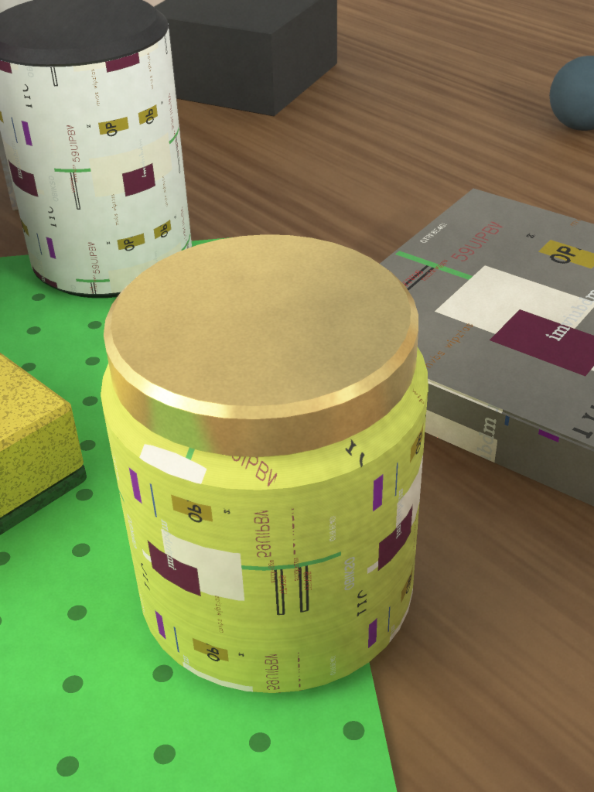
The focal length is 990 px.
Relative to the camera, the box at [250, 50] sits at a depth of 56 cm.
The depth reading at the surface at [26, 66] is 37 cm.
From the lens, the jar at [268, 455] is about 22 cm away.
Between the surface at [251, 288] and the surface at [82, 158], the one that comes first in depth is the surface at [251, 288].
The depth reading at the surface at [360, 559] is 25 cm.
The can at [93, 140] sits 38 cm from the camera.
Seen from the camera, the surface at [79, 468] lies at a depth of 34 cm.
